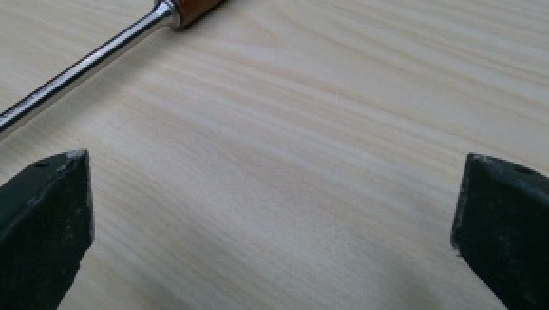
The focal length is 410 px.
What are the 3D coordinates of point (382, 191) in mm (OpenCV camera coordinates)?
(32, 11, 130)

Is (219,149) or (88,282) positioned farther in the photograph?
(219,149)

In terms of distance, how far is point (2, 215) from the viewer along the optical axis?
0.059 m

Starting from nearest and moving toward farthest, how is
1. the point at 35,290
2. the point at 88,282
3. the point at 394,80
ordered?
the point at 35,290, the point at 88,282, the point at 394,80

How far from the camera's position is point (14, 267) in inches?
2.30

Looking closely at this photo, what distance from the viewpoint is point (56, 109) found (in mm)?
142

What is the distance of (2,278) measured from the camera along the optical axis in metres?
0.056

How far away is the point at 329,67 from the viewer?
0.159 metres

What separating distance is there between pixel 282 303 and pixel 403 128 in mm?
72

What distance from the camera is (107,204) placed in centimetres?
12.3

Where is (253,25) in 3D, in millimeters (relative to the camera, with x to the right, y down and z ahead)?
(-9, -54, 171)

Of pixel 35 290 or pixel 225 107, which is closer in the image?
pixel 35 290

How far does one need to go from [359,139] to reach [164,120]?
0.219ft

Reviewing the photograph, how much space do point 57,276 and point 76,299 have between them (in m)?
0.041

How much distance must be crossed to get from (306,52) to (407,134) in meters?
0.050

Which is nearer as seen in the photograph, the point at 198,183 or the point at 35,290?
the point at 35,290

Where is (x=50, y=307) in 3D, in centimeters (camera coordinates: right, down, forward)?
(-3.9, 2.7, 7.0)

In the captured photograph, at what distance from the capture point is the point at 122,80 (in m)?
0.151

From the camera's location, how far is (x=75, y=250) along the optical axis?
78 mm

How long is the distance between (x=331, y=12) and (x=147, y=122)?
9.2cm

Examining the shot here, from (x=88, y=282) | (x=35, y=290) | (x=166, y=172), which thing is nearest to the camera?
(x=35, y=290)

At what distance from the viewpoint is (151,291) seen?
10.9cm

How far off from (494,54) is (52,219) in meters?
0.164
